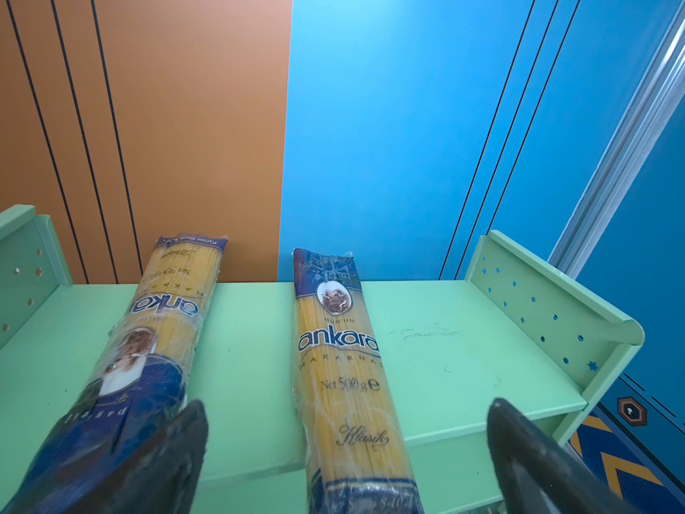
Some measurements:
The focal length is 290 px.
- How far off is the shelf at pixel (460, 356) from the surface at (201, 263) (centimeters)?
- 28.7 centimeters
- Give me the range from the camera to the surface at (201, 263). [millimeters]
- 308 millimeters
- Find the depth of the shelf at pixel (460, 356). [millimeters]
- 299 millimeters
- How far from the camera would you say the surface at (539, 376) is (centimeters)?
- 29.1 centimeters
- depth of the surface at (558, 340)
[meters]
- 0.309 meters
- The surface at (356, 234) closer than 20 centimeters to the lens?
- no
